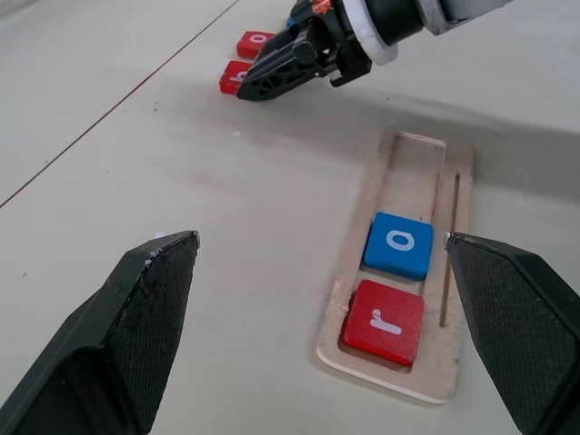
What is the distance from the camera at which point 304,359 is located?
15.1cm

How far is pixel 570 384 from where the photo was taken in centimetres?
5.9

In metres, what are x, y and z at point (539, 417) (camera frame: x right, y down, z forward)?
(0.046, 0.037, 0.064)

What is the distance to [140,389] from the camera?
66 millimetres

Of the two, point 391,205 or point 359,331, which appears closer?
point 359,331

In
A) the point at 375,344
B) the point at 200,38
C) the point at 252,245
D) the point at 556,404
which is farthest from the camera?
the point at 200,38

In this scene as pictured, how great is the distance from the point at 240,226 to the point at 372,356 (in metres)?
0.093

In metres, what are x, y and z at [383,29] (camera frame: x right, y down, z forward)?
(0.054, -0.109, 0.206)

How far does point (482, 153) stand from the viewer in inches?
9.27

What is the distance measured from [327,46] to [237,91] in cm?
7.4

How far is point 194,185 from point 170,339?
0.144 metres

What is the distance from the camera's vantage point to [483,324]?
3.26 inches

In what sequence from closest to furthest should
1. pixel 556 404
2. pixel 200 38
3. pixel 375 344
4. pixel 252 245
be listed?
pixel 556 404 → pixel 375 344 → pixel 252 245 → pixel 200 38

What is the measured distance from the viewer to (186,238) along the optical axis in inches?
3.68

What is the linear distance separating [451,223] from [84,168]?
0.725ft

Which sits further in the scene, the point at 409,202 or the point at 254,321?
the point at 409,202

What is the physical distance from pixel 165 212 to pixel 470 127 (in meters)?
0.211

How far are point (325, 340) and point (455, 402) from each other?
5.7cm

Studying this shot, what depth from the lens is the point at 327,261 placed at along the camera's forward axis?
0.181 metres

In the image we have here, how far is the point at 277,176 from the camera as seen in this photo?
217mm

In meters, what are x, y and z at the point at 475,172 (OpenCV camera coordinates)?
(0.116, -0.029, 0.224)

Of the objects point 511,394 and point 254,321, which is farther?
point 254,321

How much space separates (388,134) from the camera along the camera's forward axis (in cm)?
23.8
